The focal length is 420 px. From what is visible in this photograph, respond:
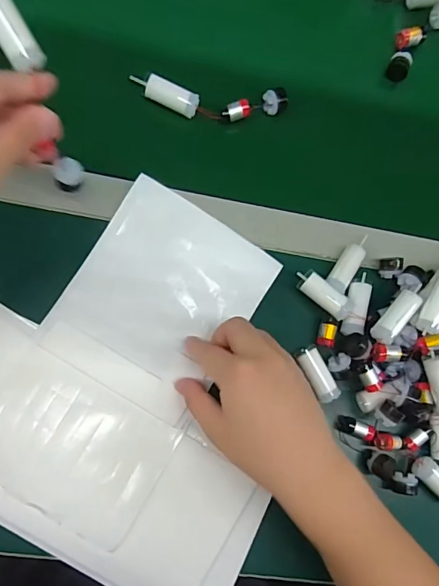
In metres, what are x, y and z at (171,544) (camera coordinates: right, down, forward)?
(-0.041, 0.215, 0.337)

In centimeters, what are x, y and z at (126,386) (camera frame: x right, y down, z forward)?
(-8.2, 8.3, 36.4)

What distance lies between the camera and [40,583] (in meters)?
0.37

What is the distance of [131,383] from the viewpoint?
0.36 meters

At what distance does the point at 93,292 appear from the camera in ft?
1.24

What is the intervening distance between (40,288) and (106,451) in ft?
0.55

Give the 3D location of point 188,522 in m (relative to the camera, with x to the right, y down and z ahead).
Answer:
(-0.027, 0.199, 0.344)

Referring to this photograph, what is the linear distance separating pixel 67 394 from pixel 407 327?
12.06 inches

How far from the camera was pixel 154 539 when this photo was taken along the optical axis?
334 mm

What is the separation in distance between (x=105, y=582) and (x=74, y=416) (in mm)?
140

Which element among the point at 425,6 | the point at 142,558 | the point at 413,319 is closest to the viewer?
the point at 142,558

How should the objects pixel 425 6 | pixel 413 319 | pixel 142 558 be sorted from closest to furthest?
pixel 142 558
pixel 413 319
pixel 425 6

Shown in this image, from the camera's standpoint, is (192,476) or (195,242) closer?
(192,476)

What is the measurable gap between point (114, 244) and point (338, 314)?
21.0 centimetres

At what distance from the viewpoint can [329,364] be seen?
0.39 meters

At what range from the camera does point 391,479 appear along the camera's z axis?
37.2 centimetres

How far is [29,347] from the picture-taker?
35.3 cm

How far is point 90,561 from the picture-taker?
1.047 ft

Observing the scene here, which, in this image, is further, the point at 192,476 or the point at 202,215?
the point at 202,215

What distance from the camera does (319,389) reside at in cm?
37.3

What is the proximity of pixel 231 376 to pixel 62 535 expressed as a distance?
0.640 feet

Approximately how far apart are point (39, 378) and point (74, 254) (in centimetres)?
13.2
